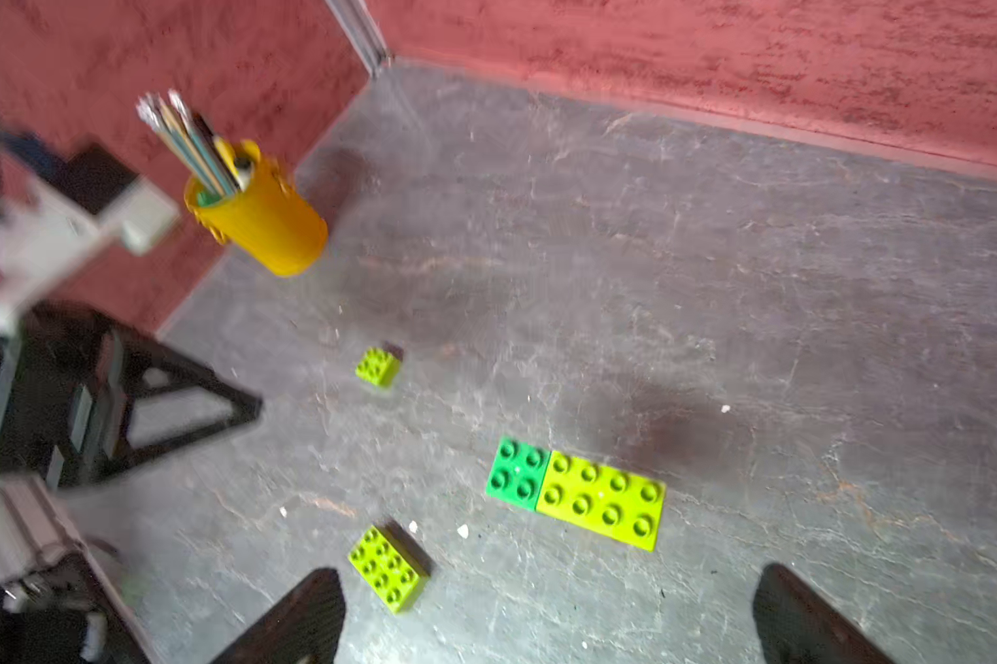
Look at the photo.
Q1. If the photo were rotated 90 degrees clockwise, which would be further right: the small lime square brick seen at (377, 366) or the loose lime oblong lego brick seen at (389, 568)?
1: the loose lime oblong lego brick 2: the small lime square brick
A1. 2

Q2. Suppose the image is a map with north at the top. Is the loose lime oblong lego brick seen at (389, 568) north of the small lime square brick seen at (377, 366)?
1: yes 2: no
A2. 2

